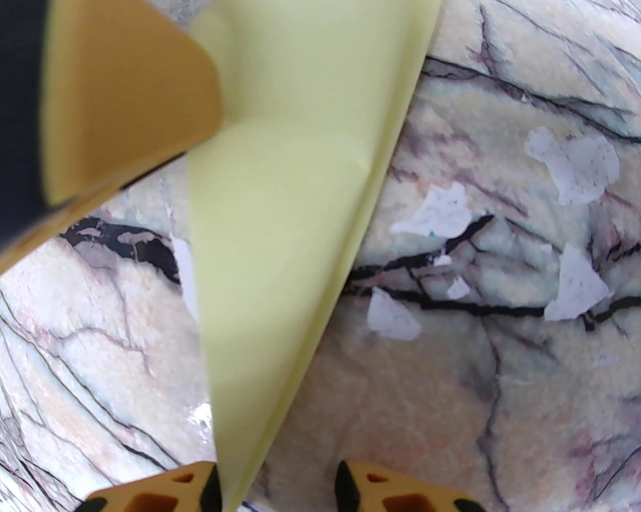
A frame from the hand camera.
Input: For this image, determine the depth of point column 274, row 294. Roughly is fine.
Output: 4 inches.
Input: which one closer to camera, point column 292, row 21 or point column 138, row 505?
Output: Point column 138, row 505.
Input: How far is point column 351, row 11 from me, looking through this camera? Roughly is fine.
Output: 4 inches.
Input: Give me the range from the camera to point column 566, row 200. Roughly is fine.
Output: 3 inches.
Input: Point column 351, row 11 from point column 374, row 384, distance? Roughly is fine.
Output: 4 inches.
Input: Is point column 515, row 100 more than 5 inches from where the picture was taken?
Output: Nope.
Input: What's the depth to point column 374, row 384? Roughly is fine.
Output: 4 inches.
